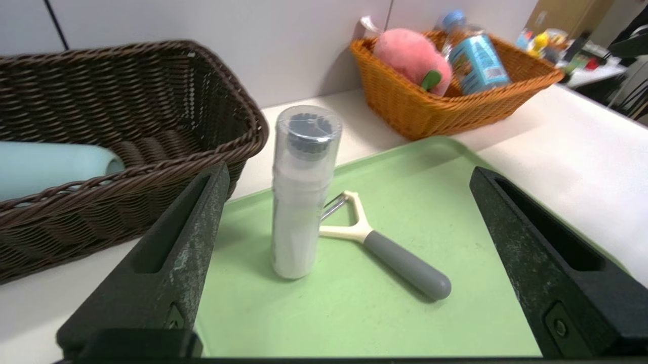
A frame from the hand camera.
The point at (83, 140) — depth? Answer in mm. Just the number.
346

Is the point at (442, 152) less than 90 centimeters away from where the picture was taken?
Yes

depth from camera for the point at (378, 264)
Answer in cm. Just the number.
30.3

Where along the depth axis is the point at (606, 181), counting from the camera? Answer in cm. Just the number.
43.9

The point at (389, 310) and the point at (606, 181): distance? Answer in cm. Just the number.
38.6

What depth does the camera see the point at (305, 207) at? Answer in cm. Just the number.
21.8

